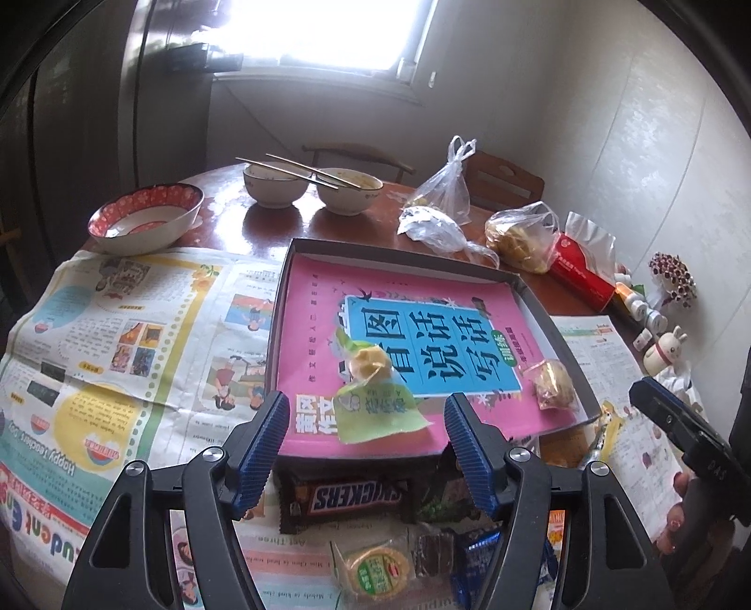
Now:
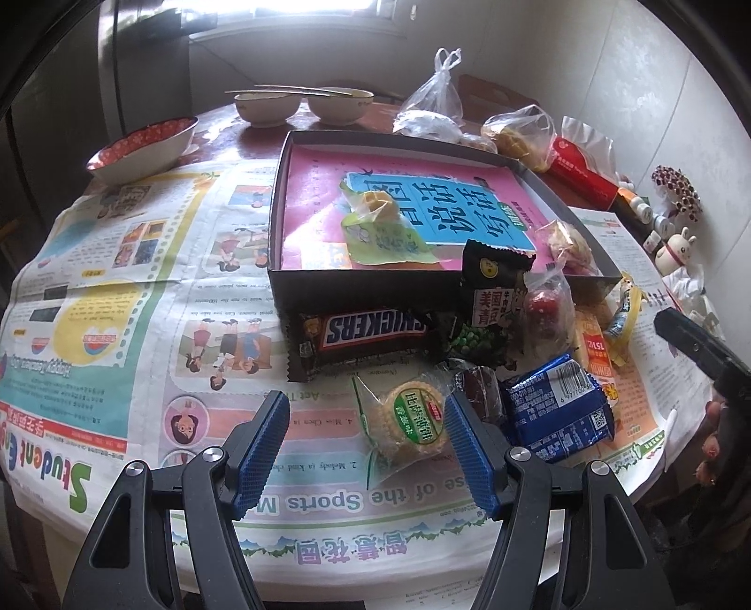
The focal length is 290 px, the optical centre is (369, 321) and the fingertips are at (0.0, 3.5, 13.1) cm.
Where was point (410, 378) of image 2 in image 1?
[378, 543]
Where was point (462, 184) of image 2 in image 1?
[458, 310]
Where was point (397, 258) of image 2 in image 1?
[384, 427]
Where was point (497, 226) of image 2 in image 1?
[487, 366]
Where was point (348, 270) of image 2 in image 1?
[335, 459]
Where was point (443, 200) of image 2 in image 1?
[437, 335]
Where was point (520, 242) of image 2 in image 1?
[507, 383]
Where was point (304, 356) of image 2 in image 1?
[294, 514]
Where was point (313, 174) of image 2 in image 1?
[311, 297]
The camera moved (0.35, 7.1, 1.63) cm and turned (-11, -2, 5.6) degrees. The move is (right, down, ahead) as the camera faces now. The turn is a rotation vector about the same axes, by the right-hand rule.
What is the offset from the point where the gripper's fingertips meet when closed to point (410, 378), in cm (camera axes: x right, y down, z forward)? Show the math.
Match in image 1: (378, 543)
Lens distortion: too large to triangulate
Depth by eye ≈ 15.6 cm
Right of the camera = (x − centre x) × depth / focal length = (410 − 369) × 15.6 / 290 = 2.2 cm
Down from the camera = (y − centre y) × depth / focal length = (378 − 321) × 15.6 / 290 = 3.1 cm
Offset = (right, down, depth) − fingertips = (2.2, 3.1, 15.6) − (0.0, 3.5, 13.1) = (2.2, -0.4, 2.5) cm
Between the fingers? no
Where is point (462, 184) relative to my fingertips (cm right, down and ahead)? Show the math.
Match in image 1: (458, 310)
Lens distortion: too large to triangulate
Depth by eye ≈ 29.0 cm
Right of the camera ≈ 10.4 cm
Down from the camera ≈ -15.4 cm
Offset = (right, down, depth) − fingertips = (10.4, -15.4, 29.0) − (0.0, 3.5, 13.1) = (10.4, -18.9, 15.9) cm
Between the fingers? no
